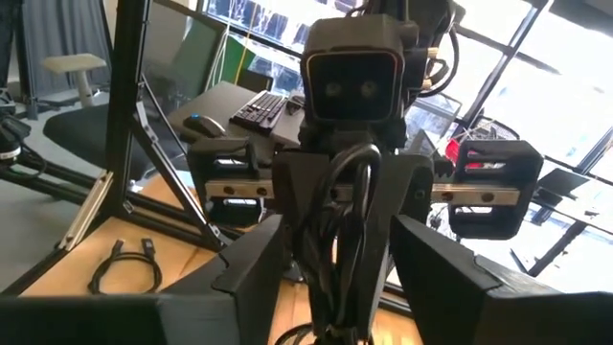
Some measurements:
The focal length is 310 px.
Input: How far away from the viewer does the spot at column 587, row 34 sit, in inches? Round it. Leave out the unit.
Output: 127
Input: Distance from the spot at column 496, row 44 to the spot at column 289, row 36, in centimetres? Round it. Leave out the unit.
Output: 226
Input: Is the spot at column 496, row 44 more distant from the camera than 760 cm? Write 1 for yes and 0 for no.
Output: 0
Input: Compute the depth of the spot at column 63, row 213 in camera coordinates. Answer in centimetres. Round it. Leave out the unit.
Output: 162
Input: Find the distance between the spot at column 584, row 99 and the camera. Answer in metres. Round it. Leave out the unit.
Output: 3.40
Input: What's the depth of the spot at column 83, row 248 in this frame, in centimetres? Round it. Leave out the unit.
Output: 56
